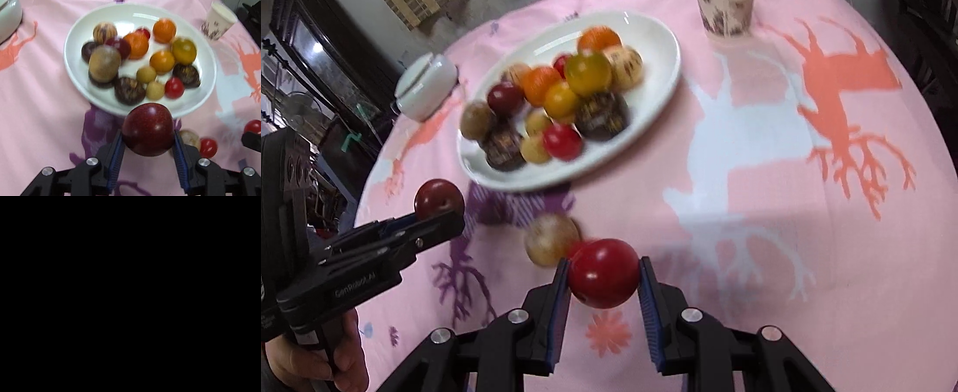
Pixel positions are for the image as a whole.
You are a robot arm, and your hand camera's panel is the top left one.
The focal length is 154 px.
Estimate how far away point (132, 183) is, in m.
0.166
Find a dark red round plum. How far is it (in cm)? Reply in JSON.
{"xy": [147, 129], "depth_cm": 10.0}
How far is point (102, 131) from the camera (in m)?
0.184
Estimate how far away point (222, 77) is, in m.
0.288
